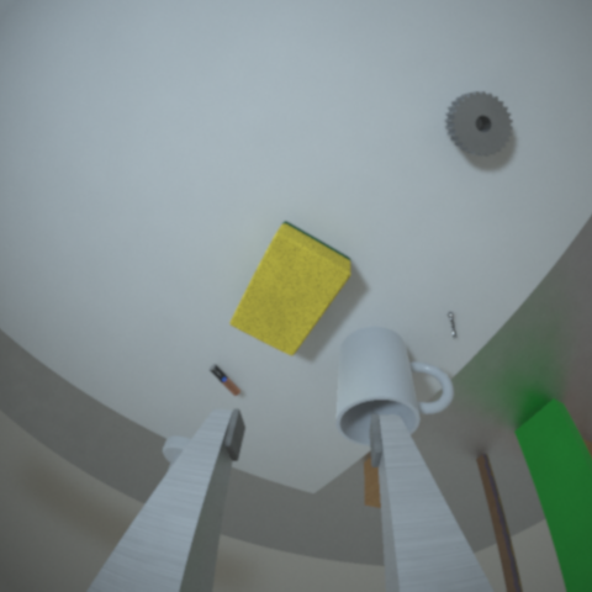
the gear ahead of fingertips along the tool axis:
16.0 centimeters
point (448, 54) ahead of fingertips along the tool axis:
17.9 centimeters
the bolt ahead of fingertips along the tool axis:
16.8 centimeters
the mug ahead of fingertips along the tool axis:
10.7 centimeters
